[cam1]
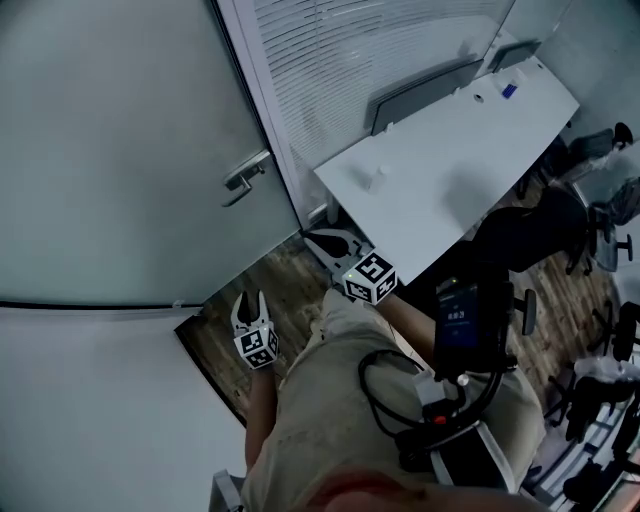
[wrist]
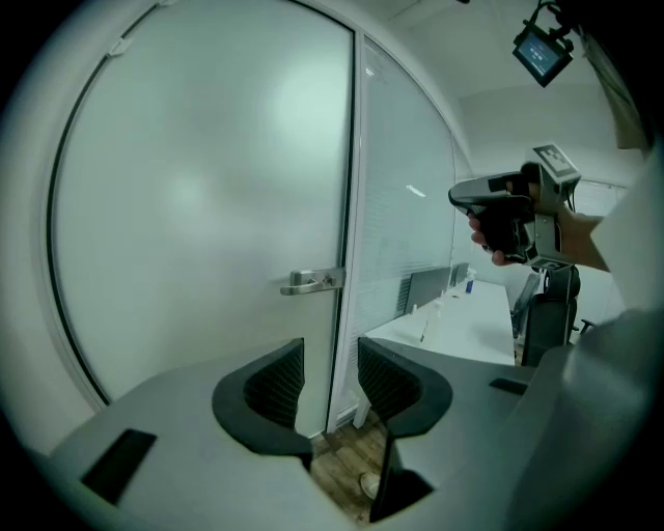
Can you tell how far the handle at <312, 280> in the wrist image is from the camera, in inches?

roughly 18.2 inches

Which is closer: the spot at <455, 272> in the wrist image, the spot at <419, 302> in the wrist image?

the spot at <419, 302> in the wrist image

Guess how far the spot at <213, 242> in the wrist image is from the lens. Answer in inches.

roughly 12.0 inches

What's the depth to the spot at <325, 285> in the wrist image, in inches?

roughly 19.3 inches

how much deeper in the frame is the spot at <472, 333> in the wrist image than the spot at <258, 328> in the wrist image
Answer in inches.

roughly 7.3 inches

